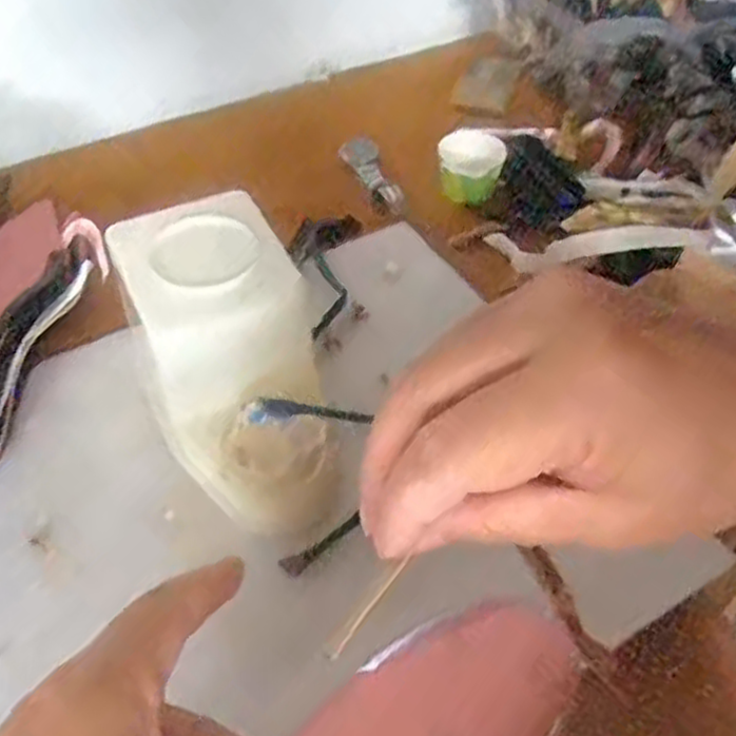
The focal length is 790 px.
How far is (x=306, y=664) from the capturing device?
0.397 metres

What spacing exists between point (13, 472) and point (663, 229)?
1.644 feet

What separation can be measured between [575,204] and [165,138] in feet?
1.278

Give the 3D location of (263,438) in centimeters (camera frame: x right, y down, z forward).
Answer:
(-6.4, 4.3, 48.2)

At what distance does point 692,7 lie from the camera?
0.765 m

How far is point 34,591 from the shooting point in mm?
466

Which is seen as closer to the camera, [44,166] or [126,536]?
[126,536]

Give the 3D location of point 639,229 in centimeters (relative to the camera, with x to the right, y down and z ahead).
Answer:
(21.4, -10.9, 62.3)

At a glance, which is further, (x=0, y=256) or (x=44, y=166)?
(x=44, y=166)

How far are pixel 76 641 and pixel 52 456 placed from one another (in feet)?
0.400

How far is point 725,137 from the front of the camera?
2.184 ft

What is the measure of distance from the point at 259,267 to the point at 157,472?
149mm

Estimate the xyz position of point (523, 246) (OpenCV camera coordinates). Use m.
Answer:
(0.130, -0.102, 0.660)

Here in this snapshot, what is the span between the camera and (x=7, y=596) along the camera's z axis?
1.517ft

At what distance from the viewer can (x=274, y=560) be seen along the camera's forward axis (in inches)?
18.65

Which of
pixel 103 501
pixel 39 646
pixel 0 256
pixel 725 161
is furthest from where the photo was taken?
pixel 725 161

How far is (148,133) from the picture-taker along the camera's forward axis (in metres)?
0.756

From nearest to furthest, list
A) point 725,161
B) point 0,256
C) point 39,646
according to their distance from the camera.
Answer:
point 39,646 → point 0,256 → point 725,161

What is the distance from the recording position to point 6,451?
0.511 m

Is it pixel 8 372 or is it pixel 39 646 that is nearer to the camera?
pixel 39 646

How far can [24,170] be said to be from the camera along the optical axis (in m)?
0.733

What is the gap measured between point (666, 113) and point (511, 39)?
242 mm

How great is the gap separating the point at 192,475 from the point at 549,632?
30.4 cm
